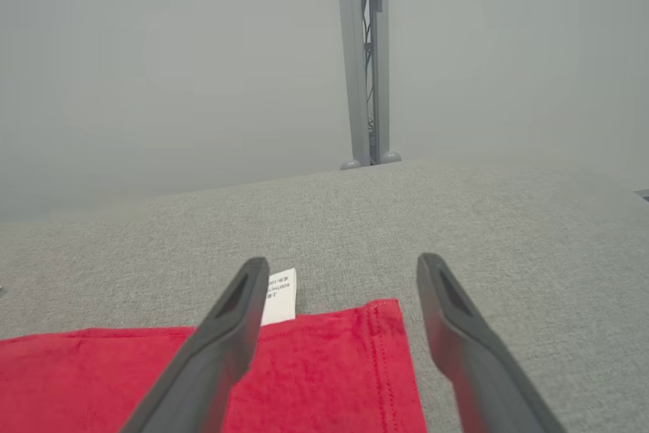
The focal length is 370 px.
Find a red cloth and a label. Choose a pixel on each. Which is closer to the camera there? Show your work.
Red cloth: pixel (12, 405), depth ≈ 17.1 cm
Label: pixel (279, 300), depth ≈ 21.0 cm
Comparison: 17.1 < 21.0
Answer: red cloth
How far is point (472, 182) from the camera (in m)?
0.326
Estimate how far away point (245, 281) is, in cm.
9.4
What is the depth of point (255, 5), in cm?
50.6
